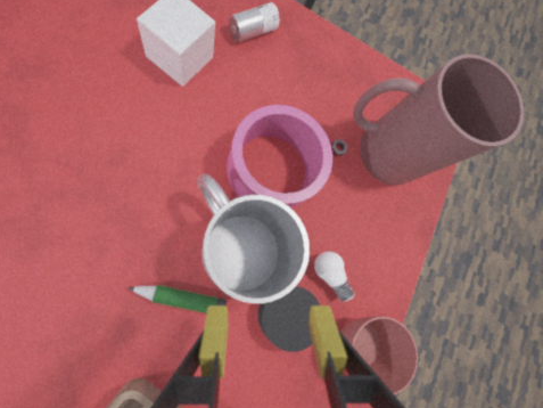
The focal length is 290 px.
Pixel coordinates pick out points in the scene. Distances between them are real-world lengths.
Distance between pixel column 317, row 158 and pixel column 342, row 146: 5.9 centimeters
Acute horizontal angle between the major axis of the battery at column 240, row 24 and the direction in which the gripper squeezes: 29 degrees
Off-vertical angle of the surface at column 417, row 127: 0 degrees
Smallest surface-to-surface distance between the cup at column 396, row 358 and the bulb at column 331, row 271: 1.9 centimeters
